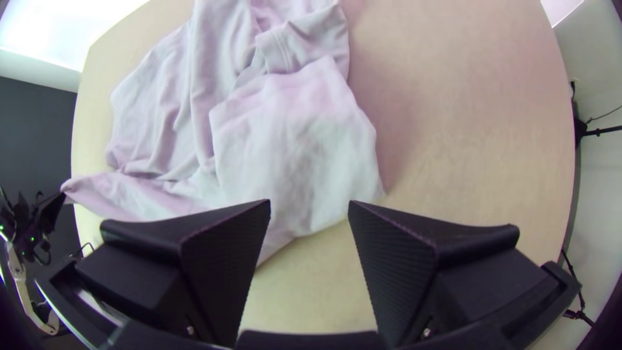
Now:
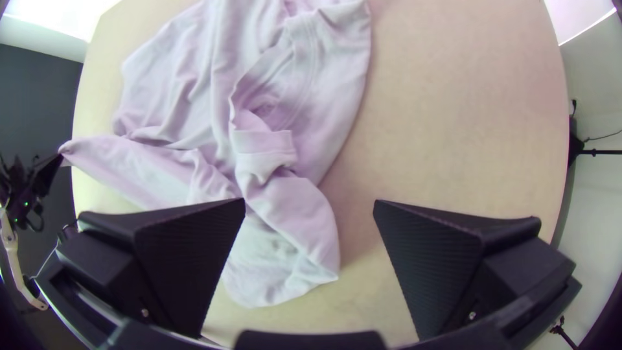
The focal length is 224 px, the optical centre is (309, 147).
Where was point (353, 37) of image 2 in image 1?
[328, 47]
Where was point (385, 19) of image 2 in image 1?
[362, 22]
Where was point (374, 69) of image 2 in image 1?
[355, 78]
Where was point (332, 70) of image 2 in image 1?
[310, 85]
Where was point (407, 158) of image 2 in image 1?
[400, 170]
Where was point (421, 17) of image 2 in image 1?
[401, 14]
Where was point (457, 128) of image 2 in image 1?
[453, 130]
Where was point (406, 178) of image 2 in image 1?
[401, 192]
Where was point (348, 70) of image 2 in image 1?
[327, 83]
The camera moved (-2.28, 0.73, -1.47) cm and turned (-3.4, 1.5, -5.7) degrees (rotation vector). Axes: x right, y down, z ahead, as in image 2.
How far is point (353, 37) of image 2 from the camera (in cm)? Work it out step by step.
Same point in image 1: (328, 47)
Lens distortion: too large to triangulate
Depth ≈ 23.1 cm
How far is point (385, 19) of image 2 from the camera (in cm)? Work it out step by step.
Same point in image 1: (362, 22)
Lens distortion: too large to triangulate
Depth ≈ 22.3 cm
